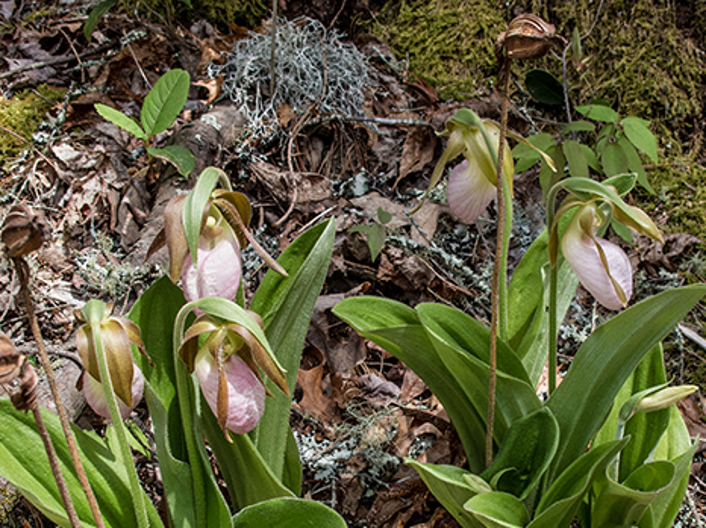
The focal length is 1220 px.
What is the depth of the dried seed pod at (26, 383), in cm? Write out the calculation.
Endpoints: (26, 359), (26, 411)
Real size ≈ 2.4 cm
Apparent size = 411 - 359 = 52 px
Distance from the camera = focal length × real size / apparent size = 1220 × 2.4 / 52 = 56.3 cm
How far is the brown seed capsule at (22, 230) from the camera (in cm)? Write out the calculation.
Endpoints: (22, 202), (22, 256)
Real size ≈ 2.4 cm
Apparent size = 256 - 202 = 54 px
Distance from the camera = focal length × real size / apparent size = 1220 × 2.4 / 54 = 54.2 cm
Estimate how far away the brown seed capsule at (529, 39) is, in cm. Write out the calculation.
Endpoints: (497, 38), (563, 38)
Real size ≈ 3.3 cm
Apparent size = 563 - 497 = 66 px
Distance from the camera = focal length × real size / apparent size = 1220 × 3.3 / 66 = 61.0 cm
